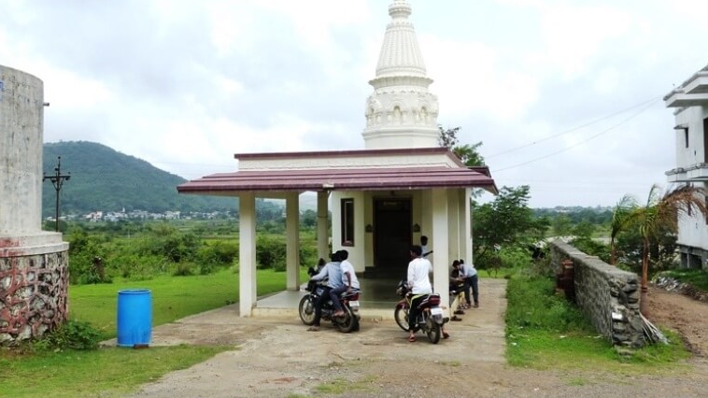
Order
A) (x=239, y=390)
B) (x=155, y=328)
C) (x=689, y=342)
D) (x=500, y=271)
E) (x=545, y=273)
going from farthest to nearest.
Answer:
(x=500, y=271) > (x=545, y=273) > (x=155, y=328) > (x=689, y=342) > (x=239, y=390)

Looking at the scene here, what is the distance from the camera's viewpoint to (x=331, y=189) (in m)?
13.7

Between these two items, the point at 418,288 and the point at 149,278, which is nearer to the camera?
the point at 418,288

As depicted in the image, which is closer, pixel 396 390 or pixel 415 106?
pixel 396 390

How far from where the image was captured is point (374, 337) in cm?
1190

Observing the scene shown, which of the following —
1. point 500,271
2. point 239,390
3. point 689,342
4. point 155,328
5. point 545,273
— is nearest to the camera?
point 239,390

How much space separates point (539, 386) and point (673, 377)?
179cm

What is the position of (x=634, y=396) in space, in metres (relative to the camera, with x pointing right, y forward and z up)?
(2.90, 7.80, -2.04)

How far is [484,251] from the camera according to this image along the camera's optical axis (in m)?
32.3

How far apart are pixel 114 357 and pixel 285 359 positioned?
2.32m

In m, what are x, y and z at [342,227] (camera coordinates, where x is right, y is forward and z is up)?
(-0.34, 21.60, -0.83)

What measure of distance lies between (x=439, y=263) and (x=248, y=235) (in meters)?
3.79

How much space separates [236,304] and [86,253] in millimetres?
13761

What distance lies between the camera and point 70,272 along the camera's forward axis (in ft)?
83.5

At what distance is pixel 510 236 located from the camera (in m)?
32.4

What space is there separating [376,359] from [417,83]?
1493cm

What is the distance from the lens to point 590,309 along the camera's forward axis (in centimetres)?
1294

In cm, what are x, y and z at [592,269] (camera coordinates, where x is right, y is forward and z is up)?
(405, 1275, -120)

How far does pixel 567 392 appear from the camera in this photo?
7945 millimetres

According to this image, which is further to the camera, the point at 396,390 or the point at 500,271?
the point at 500,271

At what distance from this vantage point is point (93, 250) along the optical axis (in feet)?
95.9

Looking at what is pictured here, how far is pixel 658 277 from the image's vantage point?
888 inches

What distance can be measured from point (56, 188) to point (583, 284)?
1501 cm
